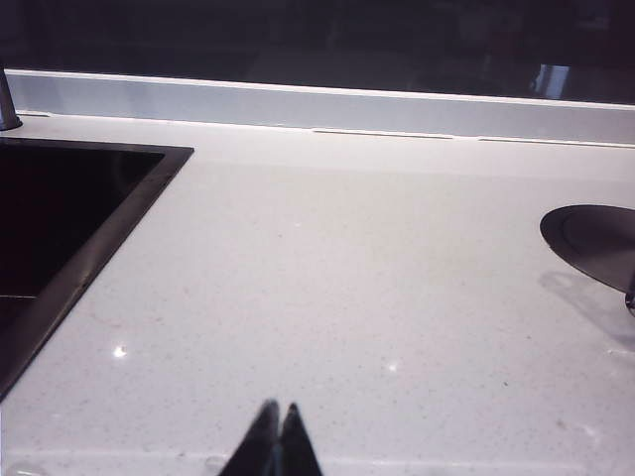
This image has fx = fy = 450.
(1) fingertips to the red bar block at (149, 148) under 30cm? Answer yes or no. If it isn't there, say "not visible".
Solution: not visible
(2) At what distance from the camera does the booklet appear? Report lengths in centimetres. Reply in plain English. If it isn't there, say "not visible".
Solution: not visible
